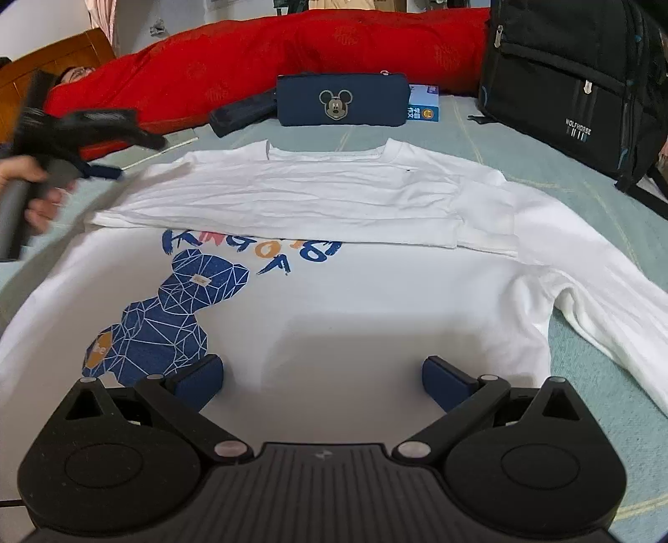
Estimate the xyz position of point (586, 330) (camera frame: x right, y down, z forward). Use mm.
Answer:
(150, 25, 128)

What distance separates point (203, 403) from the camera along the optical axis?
0.359 ft

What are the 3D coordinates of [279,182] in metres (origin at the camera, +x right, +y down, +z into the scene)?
(-0.038, -0.091, 0.258)

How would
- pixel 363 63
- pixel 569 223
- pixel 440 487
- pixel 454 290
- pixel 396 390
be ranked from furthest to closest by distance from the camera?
pixel 363 63, pixel 569 223, pixel 454 290, pixel 396 390, pixel 440 487

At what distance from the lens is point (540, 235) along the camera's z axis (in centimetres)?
18.3

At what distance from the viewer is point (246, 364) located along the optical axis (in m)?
0.147

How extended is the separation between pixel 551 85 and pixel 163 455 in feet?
1.791

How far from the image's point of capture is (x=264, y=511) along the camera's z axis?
38 mm

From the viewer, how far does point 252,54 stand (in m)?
0.488

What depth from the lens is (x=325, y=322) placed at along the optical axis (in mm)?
158

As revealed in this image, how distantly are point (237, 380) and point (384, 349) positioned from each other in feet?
0.235

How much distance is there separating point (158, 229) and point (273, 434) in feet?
0.673

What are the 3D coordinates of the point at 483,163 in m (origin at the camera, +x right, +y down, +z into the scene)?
(0.171, -0.133, 0.283)

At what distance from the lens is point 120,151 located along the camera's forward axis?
526 mm

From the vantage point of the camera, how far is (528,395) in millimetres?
74

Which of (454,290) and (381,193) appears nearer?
(454,290)

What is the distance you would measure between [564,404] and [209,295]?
183 millimetres

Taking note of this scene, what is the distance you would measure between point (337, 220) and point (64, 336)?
222 millimetres

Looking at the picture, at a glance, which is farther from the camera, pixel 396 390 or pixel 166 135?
pixel 166 135

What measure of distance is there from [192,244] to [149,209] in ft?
0.322

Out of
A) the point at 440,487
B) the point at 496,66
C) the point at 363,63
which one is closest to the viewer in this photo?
the point at 440,487

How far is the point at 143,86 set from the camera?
521mm

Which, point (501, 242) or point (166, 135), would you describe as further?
point (166, 135)
